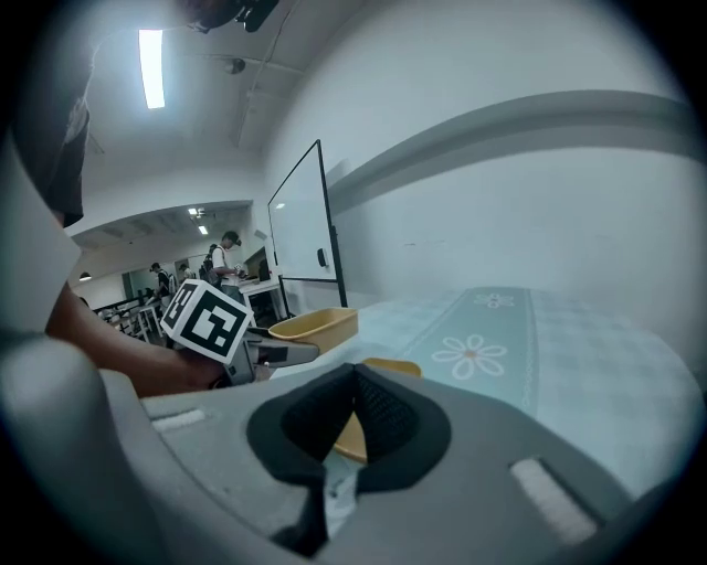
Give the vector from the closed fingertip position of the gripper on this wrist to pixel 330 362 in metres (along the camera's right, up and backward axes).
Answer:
(-0.049, -0.136, -0.260)

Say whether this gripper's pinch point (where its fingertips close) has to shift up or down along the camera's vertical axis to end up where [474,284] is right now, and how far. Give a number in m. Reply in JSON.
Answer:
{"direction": "up", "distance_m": 0.043}

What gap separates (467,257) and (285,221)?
148.8 centimetres

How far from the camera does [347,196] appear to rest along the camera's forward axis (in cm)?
123.7

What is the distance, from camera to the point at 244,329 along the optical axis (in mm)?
159

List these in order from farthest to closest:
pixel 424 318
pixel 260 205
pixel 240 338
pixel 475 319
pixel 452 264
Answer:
1. pixel 260 205
2. pixel 452 264
3. pixel 424 318
4. pixel 475 319
5. pixel 240 338

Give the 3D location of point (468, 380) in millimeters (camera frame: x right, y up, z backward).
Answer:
(201, -173, -235)

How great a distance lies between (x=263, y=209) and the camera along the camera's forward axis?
99.01 inches

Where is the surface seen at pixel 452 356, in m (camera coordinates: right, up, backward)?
(0.208, -0.160, -0.308)

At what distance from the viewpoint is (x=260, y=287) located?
2138 millimetres

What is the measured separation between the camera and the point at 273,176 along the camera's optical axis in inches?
79.89

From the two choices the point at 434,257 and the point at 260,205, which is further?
the point at 260,205

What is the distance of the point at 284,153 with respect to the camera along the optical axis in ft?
5.414

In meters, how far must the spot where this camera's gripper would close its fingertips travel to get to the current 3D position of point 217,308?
0.138

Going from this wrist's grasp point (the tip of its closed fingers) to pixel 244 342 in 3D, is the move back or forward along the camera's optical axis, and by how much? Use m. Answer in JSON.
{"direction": "forward", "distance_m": 0.057}

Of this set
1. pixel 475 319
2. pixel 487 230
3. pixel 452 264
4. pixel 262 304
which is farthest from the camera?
pixel 262 304

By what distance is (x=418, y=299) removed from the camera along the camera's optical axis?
2.327ft

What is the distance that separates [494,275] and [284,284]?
294.7cm

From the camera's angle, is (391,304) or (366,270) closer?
(391,304)

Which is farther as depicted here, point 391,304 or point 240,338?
point 391,304

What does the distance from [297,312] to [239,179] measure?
8.165 ft

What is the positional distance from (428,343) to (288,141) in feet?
7.585

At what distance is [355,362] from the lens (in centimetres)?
35.5

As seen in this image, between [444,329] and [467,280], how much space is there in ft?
1.558

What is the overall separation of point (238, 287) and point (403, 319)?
2.430 meters

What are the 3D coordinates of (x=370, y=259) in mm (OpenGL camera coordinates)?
(119, 165, -1222)

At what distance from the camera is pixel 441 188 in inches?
28.72
